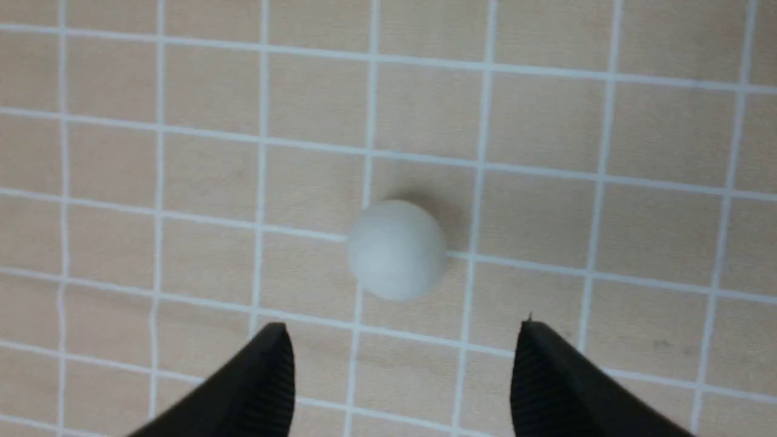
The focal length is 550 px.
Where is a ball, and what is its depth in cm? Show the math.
Location: (397, 255)
Opposite edges: (396, 200), (396, 300)
Size in pixels = 300 − 200 = 100 px
Physical size ≈ 4.4 cm
Depth = focal length × physical size / size in pixels = 550 × 4.4 / 100 = 24.2 cm
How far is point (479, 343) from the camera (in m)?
0.23
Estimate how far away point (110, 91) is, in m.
0.25
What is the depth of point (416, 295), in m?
0.24
